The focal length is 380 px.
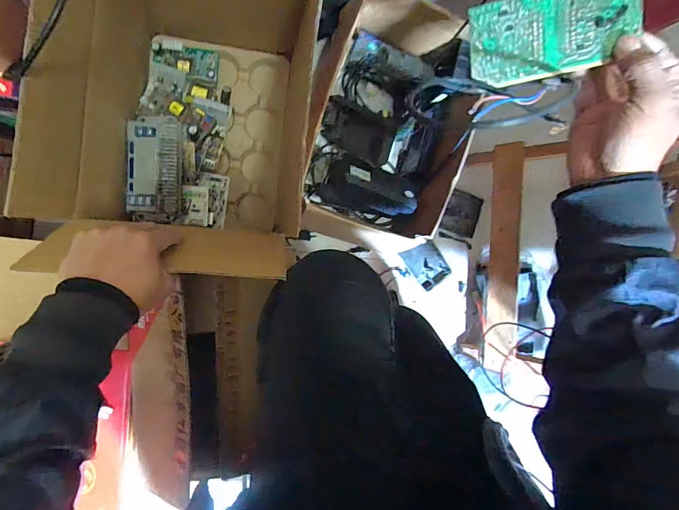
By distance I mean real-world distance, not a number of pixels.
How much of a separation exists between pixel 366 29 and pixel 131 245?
2.066 ft

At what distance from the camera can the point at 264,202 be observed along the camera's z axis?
0.755 m

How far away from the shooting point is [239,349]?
19.30 inches

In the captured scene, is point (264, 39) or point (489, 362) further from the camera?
point (489, 362)

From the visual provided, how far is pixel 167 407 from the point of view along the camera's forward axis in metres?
0.454

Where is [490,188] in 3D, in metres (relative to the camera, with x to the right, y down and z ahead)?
(0.318, -0.143, 0.842)

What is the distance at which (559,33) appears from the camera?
374 mm

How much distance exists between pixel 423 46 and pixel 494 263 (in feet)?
1.530

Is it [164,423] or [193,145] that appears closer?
[164,423]

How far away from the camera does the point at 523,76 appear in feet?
1.295

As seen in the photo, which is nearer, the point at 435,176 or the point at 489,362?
the point at 435,176

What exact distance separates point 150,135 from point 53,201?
23.0cm

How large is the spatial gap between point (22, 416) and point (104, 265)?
0.135 metres

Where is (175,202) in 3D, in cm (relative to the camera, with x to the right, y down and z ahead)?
(-28.3, -9.0, 61.9)

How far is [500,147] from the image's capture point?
80.7 centimetres

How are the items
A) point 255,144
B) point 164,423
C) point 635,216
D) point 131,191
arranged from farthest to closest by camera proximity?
point 255,144 → point 131,191 → point 164,423 → point 635,216

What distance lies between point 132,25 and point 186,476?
67.6cm

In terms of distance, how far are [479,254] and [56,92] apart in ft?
2.687

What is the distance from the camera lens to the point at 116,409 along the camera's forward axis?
19.40 inches

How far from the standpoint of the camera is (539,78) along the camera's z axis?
390 mm

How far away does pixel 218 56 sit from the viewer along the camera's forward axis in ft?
2.361

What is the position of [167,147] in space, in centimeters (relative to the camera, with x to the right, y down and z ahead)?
(-28.4, -17.6, 59.1)

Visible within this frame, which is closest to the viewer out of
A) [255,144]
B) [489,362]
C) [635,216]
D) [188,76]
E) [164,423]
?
[635,216]
